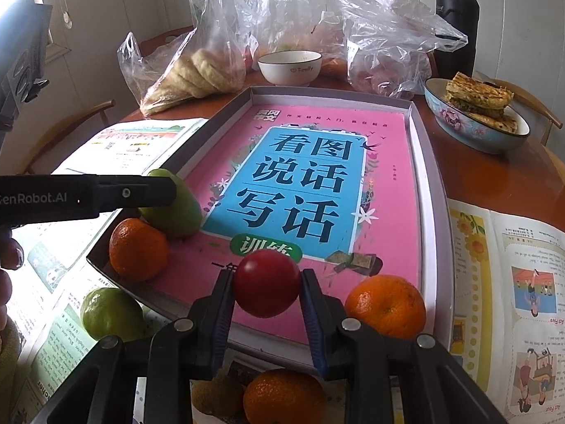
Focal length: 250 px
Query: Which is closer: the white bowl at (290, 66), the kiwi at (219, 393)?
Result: The kiwi
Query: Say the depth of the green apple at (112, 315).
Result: About 11.7 cm
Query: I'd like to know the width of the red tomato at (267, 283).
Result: About 3.0 cm
